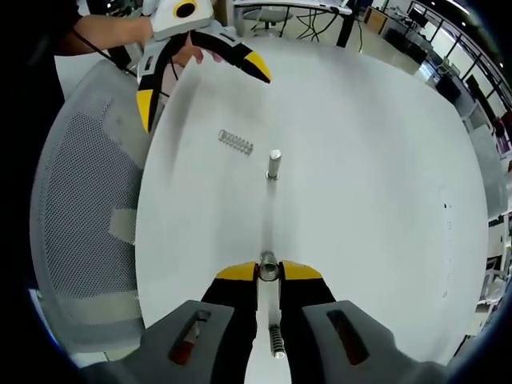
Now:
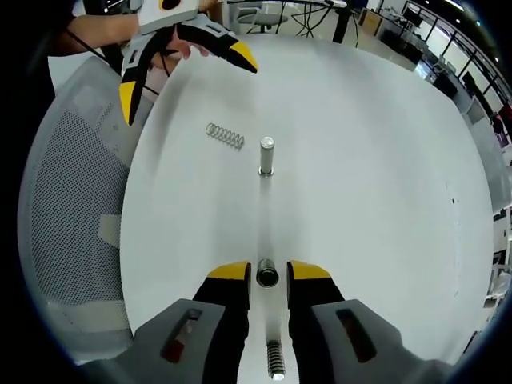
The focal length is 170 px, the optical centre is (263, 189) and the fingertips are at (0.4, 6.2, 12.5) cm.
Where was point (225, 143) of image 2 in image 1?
[235, 149]
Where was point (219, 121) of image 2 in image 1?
[230, 127]
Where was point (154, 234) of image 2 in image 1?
[168, 232]
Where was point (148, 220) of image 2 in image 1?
[163, 219]
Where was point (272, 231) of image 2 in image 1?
[275, 231]
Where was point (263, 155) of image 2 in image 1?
[271, 164]
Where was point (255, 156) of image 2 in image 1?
[263, 161]
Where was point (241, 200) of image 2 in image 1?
[249, 201]
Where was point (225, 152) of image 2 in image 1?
[235, 157]
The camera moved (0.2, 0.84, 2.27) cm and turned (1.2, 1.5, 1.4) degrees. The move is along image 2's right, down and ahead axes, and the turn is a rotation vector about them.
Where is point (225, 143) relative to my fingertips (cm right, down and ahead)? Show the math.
In image 1: (235, 149)
Lens distortion: too large to triangulate
Depth ≈ 20.0 cm
Right of the camera ≈ -4.7 cm
Down from the camera ≈ -5.6 cm
From the fingertips = (right, down, depth) − fingertips = (-4.7, -5.6, 20.0) − (0.4, 6.2, 12.5) = (-5.1, -11.8, 7.5) cm
If I closed now, would that point be between the fingertips? no
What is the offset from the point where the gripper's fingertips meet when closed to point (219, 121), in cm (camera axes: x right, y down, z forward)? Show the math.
In image 1: (230, 127)
Lens distortion: too large to triangulate
Depth ≈ 21.2 cm
Right of the camera ≈ -5.9 cm
Down from the camera ≈ -9.3 cm
From the fingertips = (right, down, depth) − fingertips = (-5.9, -9.3, 21.2) − (0.4, 6.2, 12.5) = (-6.3, -15.5, 8.7) cm
If I closed now, would that point be between the fingertips? no
